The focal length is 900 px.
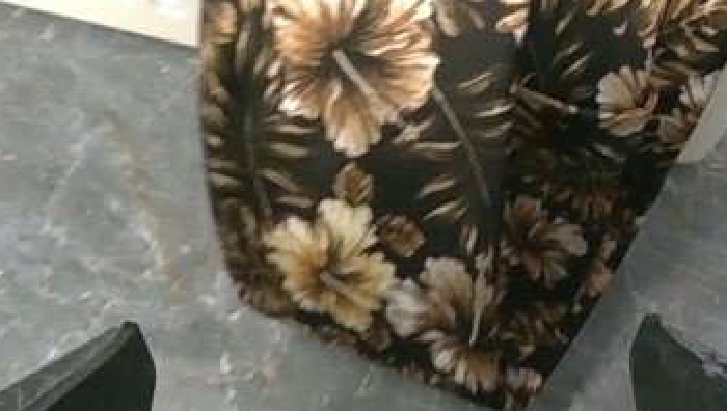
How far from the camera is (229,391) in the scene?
20.5 centimetres

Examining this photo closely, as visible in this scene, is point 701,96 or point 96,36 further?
point 96,36

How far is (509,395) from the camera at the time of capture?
7.55 inches

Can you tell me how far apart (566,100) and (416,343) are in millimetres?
53

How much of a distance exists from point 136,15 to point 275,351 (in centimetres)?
9.6

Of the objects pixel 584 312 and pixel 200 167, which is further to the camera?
pixel 200 167

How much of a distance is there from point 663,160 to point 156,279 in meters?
0.12

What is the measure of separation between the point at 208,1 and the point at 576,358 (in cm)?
11.3

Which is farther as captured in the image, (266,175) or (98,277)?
(98,277)

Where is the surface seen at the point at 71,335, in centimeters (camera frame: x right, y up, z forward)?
(-6.9, -3.1, 21.4)

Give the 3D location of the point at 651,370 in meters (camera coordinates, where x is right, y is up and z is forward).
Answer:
(0.045, -0.026, 0.138)

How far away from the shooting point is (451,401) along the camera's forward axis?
0.20m

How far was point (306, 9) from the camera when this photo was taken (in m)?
0.14

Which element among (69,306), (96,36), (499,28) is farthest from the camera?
(96,36)

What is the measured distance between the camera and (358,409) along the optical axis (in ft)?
0.66

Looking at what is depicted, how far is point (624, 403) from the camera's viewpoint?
0.20m

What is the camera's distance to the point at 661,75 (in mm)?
147

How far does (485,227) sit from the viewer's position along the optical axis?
14.7 centimetres

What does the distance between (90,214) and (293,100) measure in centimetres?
10.0

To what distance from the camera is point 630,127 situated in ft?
0.50

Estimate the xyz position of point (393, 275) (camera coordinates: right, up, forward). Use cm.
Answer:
(0.5, -1.2, 15.6)

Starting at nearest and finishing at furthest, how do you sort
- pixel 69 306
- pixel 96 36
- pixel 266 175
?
pixel 266 175 < pixel 69 306 < pixel 96 36
